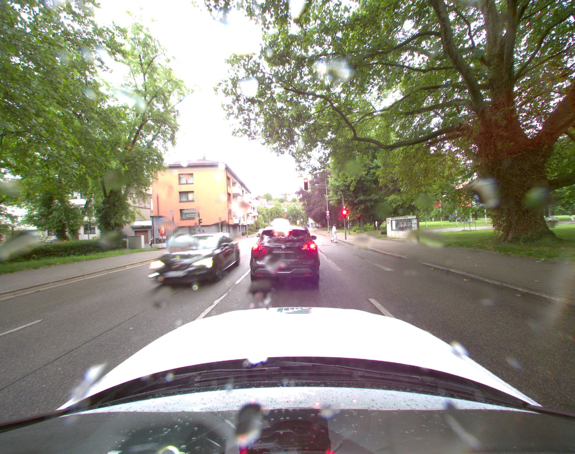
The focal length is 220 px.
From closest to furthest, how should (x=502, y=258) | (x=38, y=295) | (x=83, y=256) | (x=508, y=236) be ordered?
(x=38, y=295) → (x=502, y=258) → (x=508, y=236) → (x=83, y=256)

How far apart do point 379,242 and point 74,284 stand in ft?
55.2

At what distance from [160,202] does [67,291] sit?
31.1 m

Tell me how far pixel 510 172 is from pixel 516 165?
34 centimetres

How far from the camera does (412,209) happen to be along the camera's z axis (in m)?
36.9

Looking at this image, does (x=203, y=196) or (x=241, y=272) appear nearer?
(x=241, y=272)

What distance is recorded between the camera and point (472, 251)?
30.1 ft

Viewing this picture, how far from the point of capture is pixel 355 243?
17698mm

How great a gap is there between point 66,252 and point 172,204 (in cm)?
2087

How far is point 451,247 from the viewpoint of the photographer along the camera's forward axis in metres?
10.8

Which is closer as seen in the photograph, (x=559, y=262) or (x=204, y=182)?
(x=559, y=262)

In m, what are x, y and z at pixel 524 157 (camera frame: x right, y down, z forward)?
(9.92, -2.86, 9.16)

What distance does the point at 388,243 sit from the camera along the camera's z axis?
15327mm

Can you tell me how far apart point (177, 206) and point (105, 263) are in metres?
24.9

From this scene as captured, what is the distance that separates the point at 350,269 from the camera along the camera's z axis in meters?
7.67

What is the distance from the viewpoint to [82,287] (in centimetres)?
675

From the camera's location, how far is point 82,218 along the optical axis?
19503 millimetres

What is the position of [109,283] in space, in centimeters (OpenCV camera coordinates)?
(-596, 186, 706)

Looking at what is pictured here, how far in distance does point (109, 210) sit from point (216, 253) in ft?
50.8

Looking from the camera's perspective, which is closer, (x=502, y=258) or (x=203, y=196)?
(x=502, y=258)

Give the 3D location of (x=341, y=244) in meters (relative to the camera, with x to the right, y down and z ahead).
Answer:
(4.22, 1.55, 18.25)

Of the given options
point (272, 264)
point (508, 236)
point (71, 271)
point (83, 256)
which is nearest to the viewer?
point (272, 264)

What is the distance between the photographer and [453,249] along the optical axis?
10.2 meters
